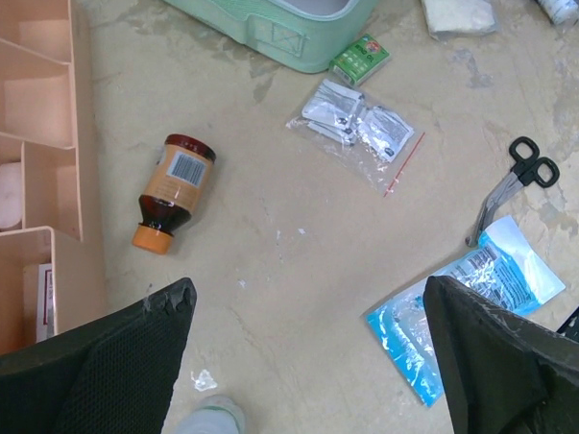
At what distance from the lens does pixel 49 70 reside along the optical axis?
0.379 metres

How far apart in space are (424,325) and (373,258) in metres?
0.075

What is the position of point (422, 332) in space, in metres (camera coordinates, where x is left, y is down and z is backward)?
(-0.118, 0.103, -0.356)

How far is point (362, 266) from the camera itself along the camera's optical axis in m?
0.380

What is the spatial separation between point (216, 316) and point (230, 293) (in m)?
0.022

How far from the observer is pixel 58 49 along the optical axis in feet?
1.376

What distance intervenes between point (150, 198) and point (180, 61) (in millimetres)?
164

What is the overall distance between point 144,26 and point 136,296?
272mm

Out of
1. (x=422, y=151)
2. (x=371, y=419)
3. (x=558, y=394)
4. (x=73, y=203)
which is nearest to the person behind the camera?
(x=558, y=394)

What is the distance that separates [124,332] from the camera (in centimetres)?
10.6

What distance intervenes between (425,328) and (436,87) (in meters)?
0.260

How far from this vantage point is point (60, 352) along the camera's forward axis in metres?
0.088

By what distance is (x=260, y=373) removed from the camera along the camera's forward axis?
1.152 feet

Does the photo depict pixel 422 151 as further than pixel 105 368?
Yes

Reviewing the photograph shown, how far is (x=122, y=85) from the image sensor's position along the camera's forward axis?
1.373 ft

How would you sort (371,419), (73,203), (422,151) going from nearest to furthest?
1. (371,419)
2. (73,203)
3. (422,151)

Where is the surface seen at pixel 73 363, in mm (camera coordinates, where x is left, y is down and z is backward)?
(42, 29, -87)

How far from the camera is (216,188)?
395mm

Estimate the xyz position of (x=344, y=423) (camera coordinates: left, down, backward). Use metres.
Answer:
(-0.046, 0.174, -0.343)

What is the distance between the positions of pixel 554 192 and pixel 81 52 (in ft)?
1.604

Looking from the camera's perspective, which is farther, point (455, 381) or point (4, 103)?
point (4, 103)

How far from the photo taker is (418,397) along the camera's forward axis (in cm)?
35.0

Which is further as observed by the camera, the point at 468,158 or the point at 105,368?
the point at 468,158
